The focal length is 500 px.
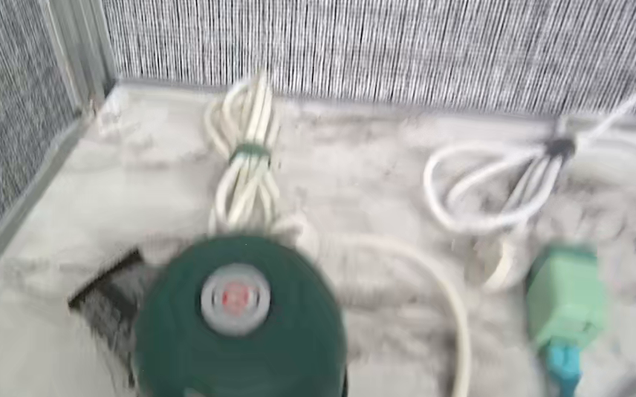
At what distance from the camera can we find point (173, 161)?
14.92 inches

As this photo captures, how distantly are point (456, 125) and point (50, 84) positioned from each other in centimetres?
34.9

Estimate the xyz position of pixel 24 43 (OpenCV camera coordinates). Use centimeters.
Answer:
(-24.0, -11.9, 36.6)

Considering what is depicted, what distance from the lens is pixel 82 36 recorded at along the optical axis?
0.42 m

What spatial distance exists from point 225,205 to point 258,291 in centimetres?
15.9

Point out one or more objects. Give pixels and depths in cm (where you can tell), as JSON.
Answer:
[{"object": "dark green grinder", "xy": [237, 365], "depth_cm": 16.2}, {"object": "bundled white cord", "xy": [244, 165]}, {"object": "green adapter", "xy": [564, 302], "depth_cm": 27.8}]

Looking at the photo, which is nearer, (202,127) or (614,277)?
(614,277)

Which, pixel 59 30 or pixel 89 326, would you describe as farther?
pixel 59 30

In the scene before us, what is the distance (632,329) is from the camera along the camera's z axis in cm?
31.1

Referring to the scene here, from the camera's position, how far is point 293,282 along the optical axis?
18.2cm

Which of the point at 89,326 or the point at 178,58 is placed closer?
the point at 89,326

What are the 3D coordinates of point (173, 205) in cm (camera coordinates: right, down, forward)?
(-10.4, 0.4, 34.4)

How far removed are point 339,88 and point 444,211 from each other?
0.16 meters

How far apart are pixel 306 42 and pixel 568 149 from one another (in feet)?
0.71

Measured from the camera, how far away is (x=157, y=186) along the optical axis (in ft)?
1.18

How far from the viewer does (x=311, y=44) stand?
1.458 ft

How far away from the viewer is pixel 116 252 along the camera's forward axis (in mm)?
314

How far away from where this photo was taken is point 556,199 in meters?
0.38
